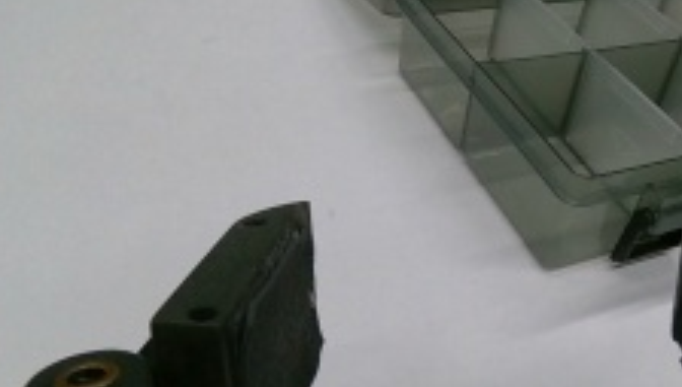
<question>From this vantage point, how far off is point 433,71? A rough figure will do.</question>
<answer>259mm</answer>
<question>From this vantage point, how far off is the box at 665,86? A rough figure will do.</question>
<answer>259mm</answer>
<question>From this vantage point, how far off is point 360,102? A rough figure will do.</question>
<answer>278mm</answer>
<question>From this vantage point, how far off is point 19,297? A rough figure will do.</question>
<answer>200mm</answer>
<question>From this vantage point, how far off is point 537,25? A rough figure will do.</question>
<answer>265mm</answer>
<question>From this vantage point, how far off is point 321,272? A rough figure will do.</question>
<answer>208mm</answer>
